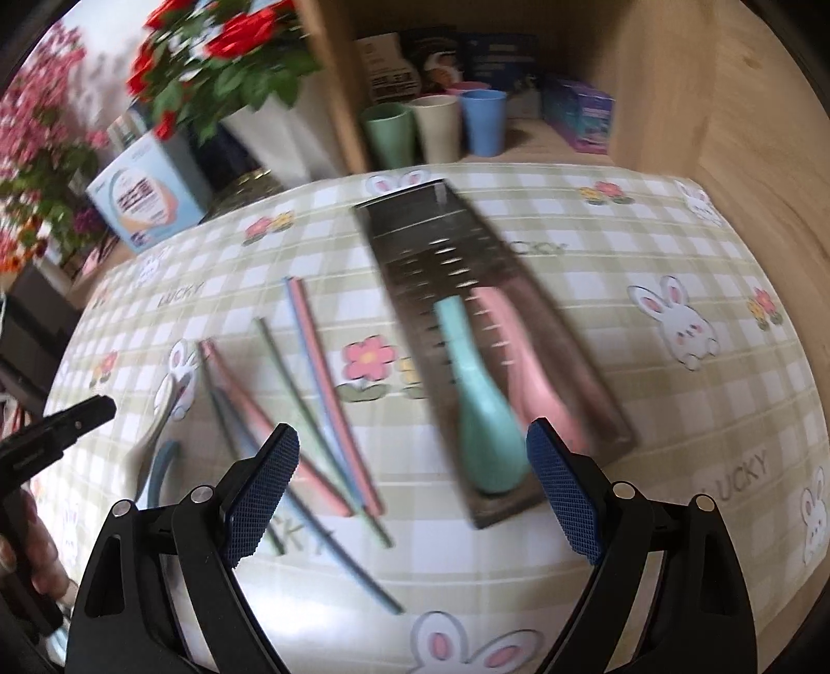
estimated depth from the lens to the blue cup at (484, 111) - 363 millimetres.
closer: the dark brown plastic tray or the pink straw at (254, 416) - The pink straw.
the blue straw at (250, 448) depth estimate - 213 millimetres.
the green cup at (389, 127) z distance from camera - 355 millimetres.
